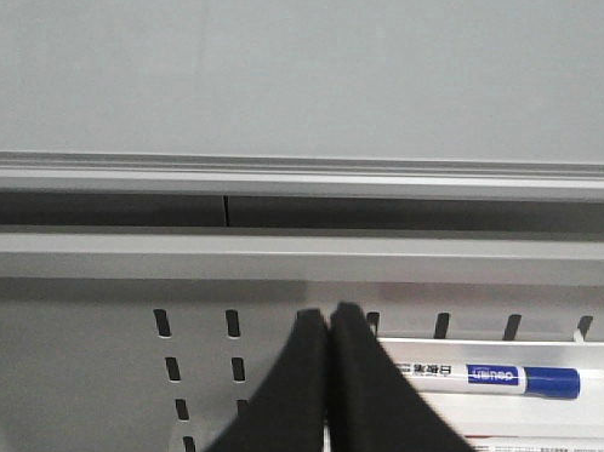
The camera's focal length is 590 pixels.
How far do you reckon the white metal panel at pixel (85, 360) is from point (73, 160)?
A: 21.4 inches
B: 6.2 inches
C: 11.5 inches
B

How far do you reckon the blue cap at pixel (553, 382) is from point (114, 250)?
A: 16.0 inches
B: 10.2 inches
B

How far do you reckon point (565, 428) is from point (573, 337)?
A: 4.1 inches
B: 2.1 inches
B

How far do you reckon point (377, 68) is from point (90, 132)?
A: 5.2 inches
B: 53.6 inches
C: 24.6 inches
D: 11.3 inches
A

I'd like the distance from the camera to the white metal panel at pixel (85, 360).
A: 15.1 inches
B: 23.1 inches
A

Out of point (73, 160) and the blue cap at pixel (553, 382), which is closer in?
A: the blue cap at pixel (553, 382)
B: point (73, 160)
B

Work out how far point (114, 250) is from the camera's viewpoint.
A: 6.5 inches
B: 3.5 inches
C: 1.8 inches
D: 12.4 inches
D

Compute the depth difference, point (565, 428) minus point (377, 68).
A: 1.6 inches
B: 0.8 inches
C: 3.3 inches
C

